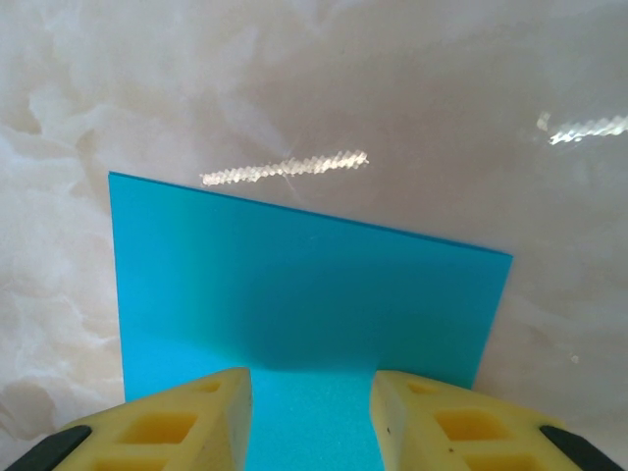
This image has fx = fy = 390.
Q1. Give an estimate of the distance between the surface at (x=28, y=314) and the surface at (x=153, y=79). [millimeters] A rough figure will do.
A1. I'd say 90 mm.

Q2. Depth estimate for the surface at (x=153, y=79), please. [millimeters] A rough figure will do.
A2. Roughly 85 mm.

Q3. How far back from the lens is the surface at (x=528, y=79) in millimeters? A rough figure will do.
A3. The surface at (x=528, y=79) sits about 64 mm away.

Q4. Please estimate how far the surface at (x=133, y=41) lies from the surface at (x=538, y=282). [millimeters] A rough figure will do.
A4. Just about 97 mm.

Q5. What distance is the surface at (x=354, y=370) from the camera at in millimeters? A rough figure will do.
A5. Approximately 91 mm.

